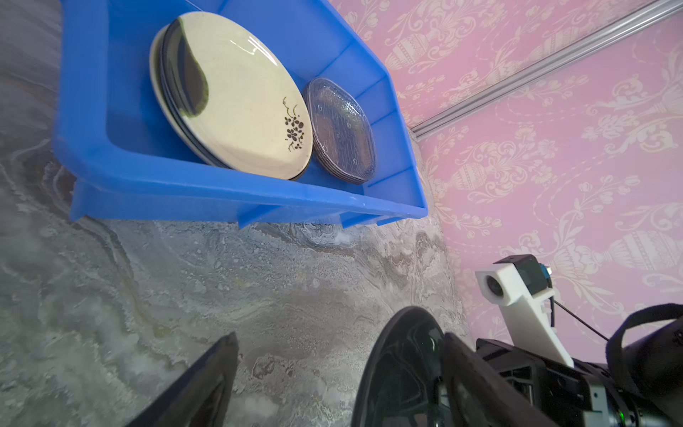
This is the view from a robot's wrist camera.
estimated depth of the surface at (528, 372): 192 millimeters
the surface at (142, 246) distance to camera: 163 millimeters
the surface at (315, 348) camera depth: 249 millimeters
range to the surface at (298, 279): 258 millimeters
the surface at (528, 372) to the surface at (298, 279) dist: 214 millimeters
